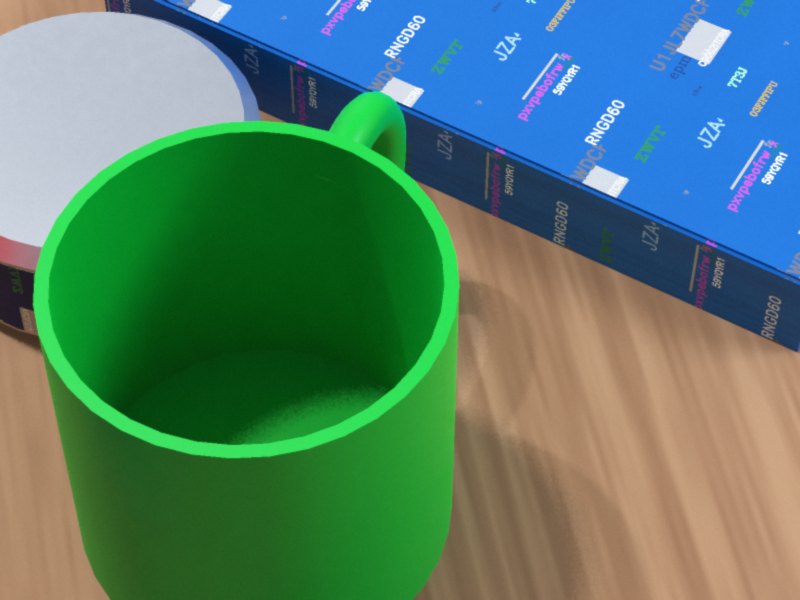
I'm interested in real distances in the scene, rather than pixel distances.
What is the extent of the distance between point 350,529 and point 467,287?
11.5 centimetres

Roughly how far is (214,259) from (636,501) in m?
0.11

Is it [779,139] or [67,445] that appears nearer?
[67,445]

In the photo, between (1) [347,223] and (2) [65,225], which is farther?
(1) [347,223]

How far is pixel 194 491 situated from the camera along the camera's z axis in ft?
1.48

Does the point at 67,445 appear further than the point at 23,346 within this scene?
No

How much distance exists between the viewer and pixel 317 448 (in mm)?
441

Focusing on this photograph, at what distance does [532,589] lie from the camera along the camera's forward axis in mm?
517

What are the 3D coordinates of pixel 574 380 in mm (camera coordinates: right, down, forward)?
(42, 19, 552)

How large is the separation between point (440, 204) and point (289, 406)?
0.247 ft

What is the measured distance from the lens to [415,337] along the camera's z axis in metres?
0.52

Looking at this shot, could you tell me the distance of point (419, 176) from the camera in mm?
588

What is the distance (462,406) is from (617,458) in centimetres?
3.9

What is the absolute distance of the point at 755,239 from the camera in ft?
1.79

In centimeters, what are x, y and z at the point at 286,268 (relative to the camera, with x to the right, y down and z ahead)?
(-2.6, -0.7, 52.7)

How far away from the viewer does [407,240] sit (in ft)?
1.61

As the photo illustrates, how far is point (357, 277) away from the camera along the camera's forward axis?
1.706 feet
